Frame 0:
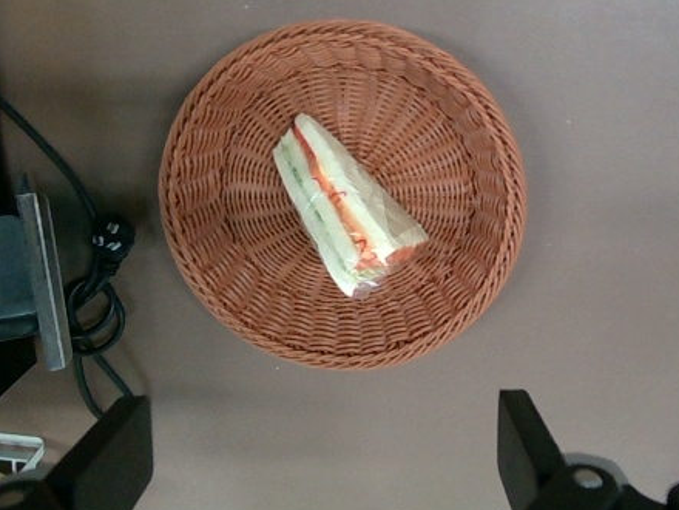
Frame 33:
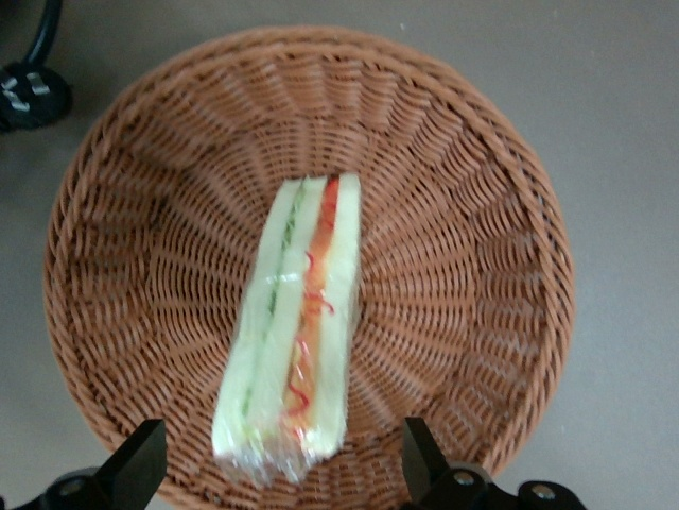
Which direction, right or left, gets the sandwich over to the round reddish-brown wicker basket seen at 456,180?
Right

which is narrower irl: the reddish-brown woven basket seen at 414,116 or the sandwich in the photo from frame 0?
The sandwich

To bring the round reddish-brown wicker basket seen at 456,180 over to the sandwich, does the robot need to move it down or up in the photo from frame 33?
Down

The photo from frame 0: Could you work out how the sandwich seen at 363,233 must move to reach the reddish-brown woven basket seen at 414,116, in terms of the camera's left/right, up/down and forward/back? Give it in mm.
Right: 36 millimetres; up: 90 millimetres; forward: 80 millimetres

